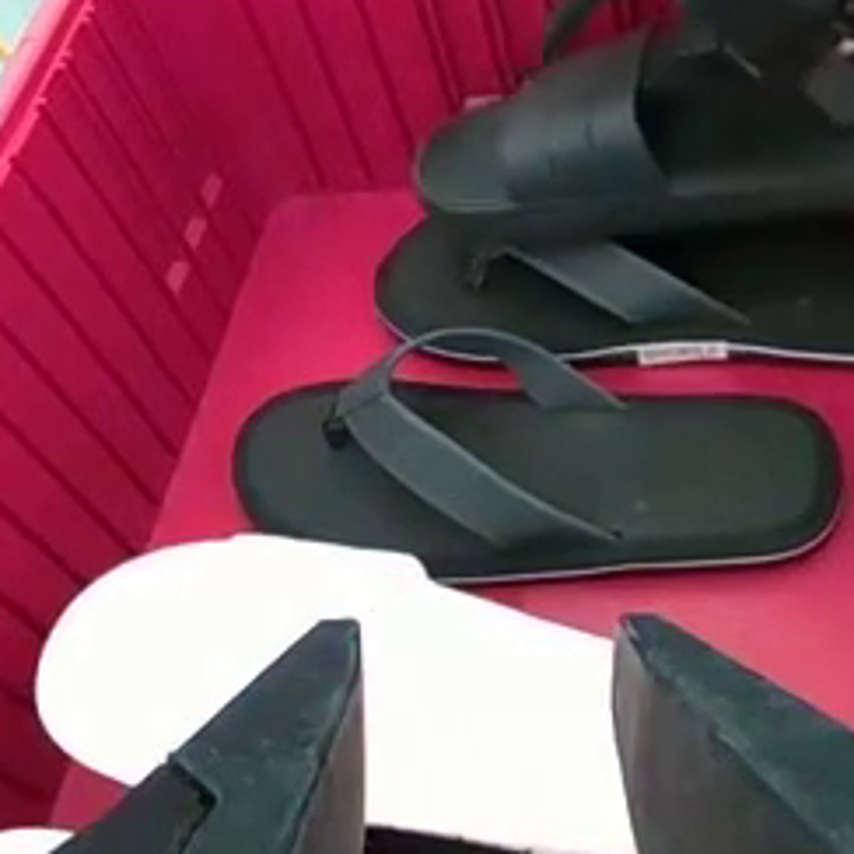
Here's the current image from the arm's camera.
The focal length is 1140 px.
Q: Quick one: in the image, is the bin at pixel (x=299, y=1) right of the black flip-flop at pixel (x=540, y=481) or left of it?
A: left
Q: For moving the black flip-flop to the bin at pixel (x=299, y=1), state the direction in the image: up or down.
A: up
